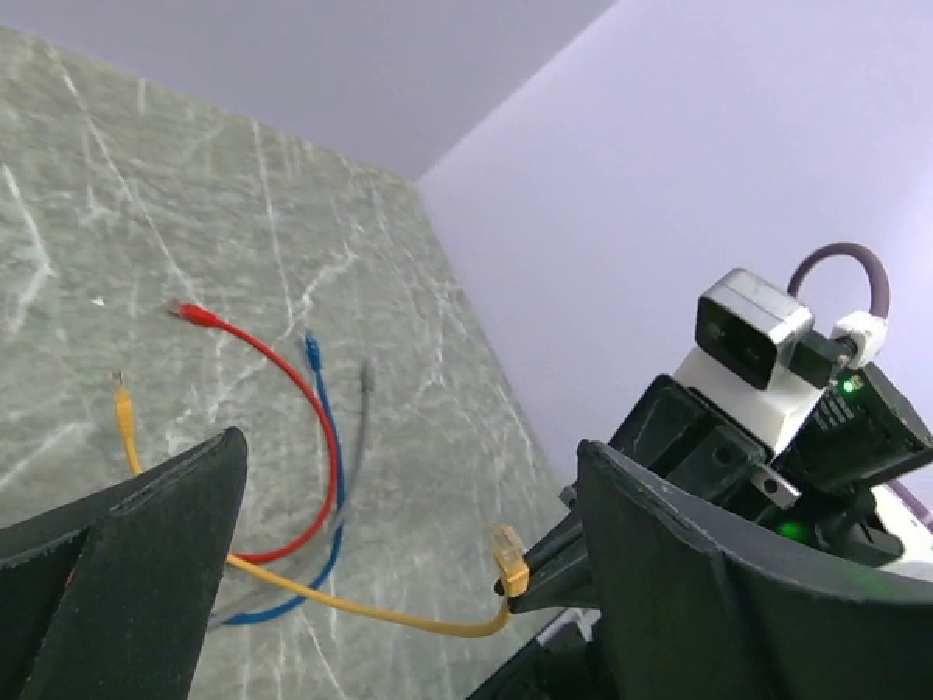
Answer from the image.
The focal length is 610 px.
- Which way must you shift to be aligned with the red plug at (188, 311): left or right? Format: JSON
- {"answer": "left"}
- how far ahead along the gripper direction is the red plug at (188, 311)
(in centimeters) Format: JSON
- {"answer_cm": 29.8}
